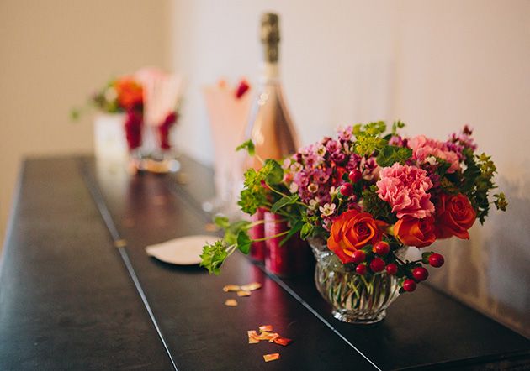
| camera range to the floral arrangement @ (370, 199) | 80.9 cm |
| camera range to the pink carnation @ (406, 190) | 78.7 cm |
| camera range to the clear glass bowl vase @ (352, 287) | 87.2 cm |
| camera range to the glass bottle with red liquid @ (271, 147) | 115.2 cm |
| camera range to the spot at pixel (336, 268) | 87.5 cm |
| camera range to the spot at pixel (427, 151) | 82.4 cm |
